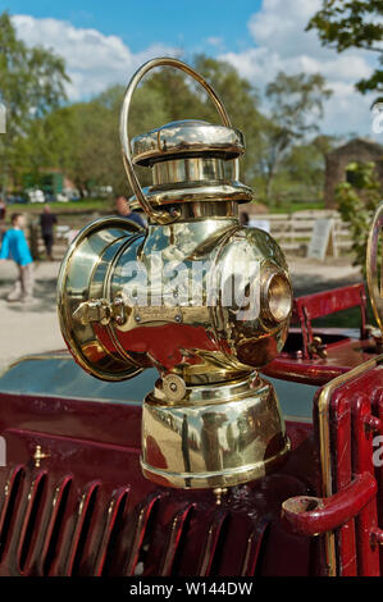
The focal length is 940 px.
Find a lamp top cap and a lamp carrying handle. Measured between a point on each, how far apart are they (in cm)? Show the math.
Lamp top cap: at (187, 142), depth ~ 65.7 cm
Lamp carrying handle: at (124, 130), depth ~ 64.2 cm
Gap in the image plane ~ 4.3 cm
Depth gap = 65.7 - 64.2 = 1.5 cm
Straight-line distance = sqrt(gap in the image plane**2 + depth gap**2) = sqrt(4.3**2 + 1.5**2) = 4.6 cm
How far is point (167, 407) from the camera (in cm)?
66.6
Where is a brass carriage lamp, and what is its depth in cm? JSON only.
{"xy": [185, 304], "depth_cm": 64.0}
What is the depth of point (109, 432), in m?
0.915
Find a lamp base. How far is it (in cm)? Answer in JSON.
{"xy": [213, 434], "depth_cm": 64.9}
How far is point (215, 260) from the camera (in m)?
0.641
